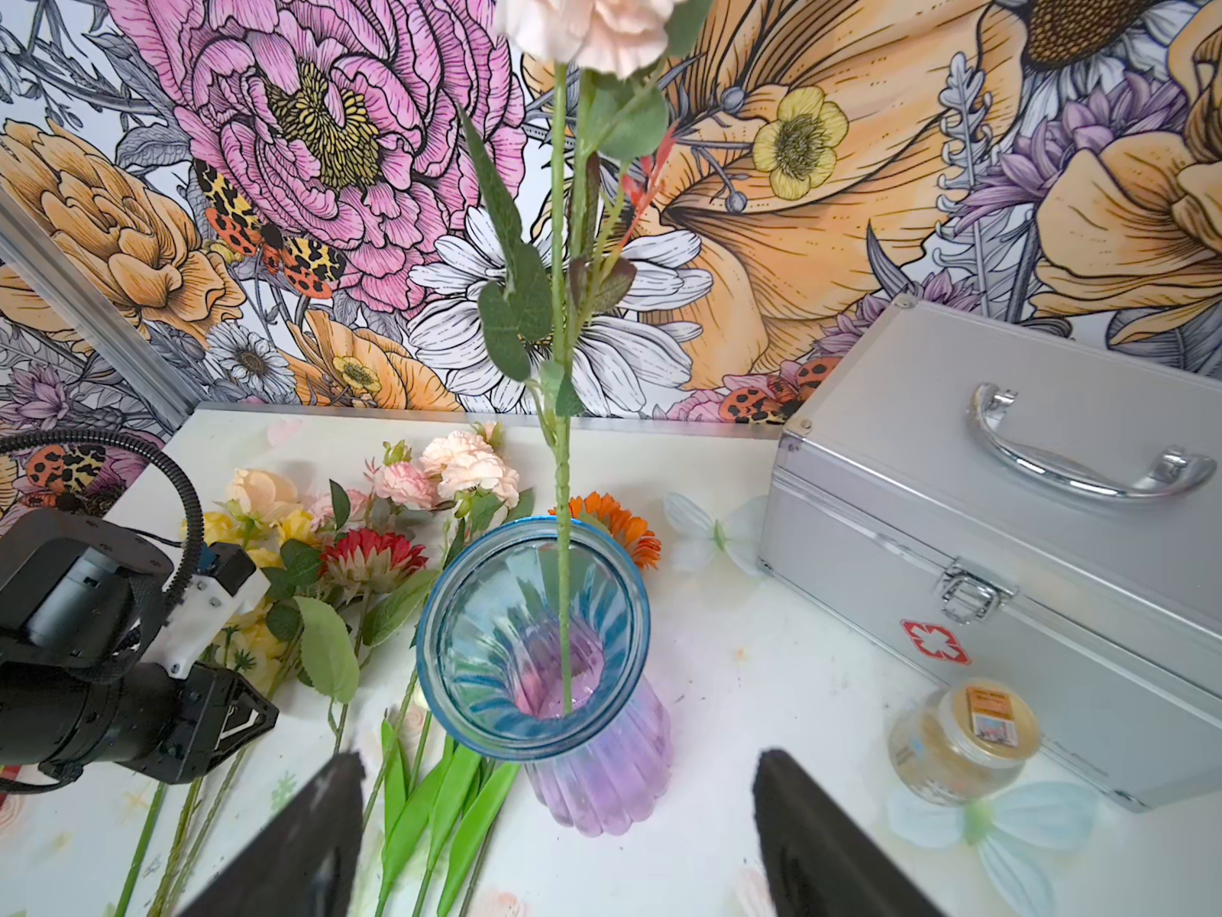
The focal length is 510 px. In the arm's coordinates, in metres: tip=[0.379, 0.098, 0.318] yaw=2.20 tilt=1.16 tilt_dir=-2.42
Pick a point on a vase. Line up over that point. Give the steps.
Vase: pixel (472, 654)
Where the gripper would land: (660, 887)
Gap right in the picture ≈ -0.067 m
Gap up in the picture ≈ 0.071 m
Picture right, in the arm's axes = (cos(yaw), sin(yaw)) = (cos(2.20), sin(2.20)) = (-0.589, 0.808)
Picture up, in the arm's axes = (-sin(yaw), cos(yaw)) = (-0.808, -0.589)
Move = gap right × picture right + gap up × picture up = -0.067 × (-0.589, 0.808) + 0.071 × (-0.808, -0.589) = (-0.018, -0.096) m
Goal = tip + move = (0.379, 0.098) + (-0.018, -0.096) = (0.361, 0.002) m
Distance to move = √((-0.018)² + (-0.096)²) = 0.098 m
Lined up before the move (within 0.02 m)? 0.098 ≥ 0.02, so no
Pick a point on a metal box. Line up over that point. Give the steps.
Metal box: pixel (1042, 575)
Where the gripper would land: (660, 887)
Gap right in the picture ≈ 0.210 m
Gap up in the picture ≈ 0.108 m
Picture right, in the arm's axes = (cos(yaw), sin(yaw)) = (cos(2.20), sin(2.20)) = (-0.589, 0.808)
Picture up, in the arm's axes = (-sin(yaw), cos(yaw)) = (-0.808, -0.589)
Move = gap right × picture right + gap up × picture up = 0.210 × (-0.589, 0.808) + 0.108 × (-0.808, -0.589) = (-0.211, 0.106) m
Goal = tip + move = (0.379, 0.098) + (-0.211, 0.106) = (0.168, 0.204) m
Distance to move = √((-0.211)² + 0.106²) = 0.236 m
Lined up before the move (within 0.02 m)? 0.236 ≥ 0.02, so no
